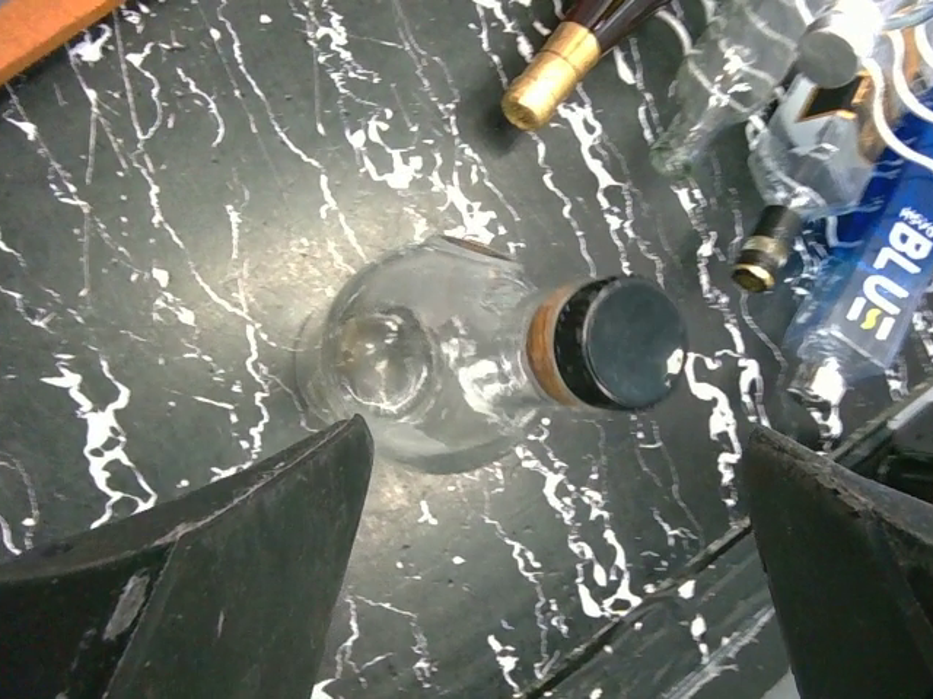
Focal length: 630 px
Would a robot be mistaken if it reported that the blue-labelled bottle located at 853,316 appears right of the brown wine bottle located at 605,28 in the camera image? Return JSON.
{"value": "no"}
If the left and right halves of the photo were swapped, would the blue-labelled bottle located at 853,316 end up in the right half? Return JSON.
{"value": "no"}
